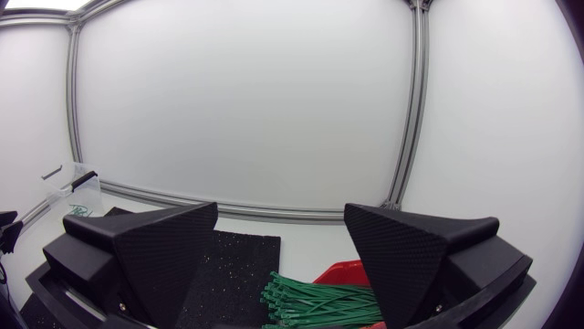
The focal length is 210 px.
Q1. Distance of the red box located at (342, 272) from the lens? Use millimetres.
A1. Its depth is about 323 millimetres.

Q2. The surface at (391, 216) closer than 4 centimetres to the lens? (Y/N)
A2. N

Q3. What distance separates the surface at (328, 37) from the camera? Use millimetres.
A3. The surface at (328, 37) sits about 494 millimetres away.

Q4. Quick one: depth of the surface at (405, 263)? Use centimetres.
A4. Somewhere near 5.1 centimetres.

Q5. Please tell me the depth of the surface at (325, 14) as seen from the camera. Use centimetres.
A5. Roughly 47.1 centimetres from the viewpoint.

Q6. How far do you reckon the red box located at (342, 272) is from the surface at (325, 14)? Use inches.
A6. Estimated: 24.4 inches.

